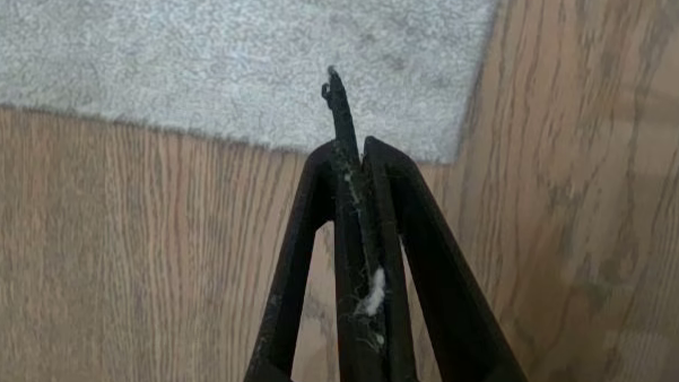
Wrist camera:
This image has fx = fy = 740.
(1) Estimate the distance between the camera and the point at (137, 271). Report lengths in inches. Number only.
Solution: 20.5
(2) Find the distance between the point at (34, 122) and the point at (137, 271). Report lengths in inches. Number only.
Solution: 5.0
(3) What's the straight distance from the point at (635, 120) over to the point at (523, 172)? Report lengths in inches. Number only.
Solution: 3.1
(4) What depth does the camera see the point at (34, 122) at? Report lengths in inches. Number only.
Solution: 18.6
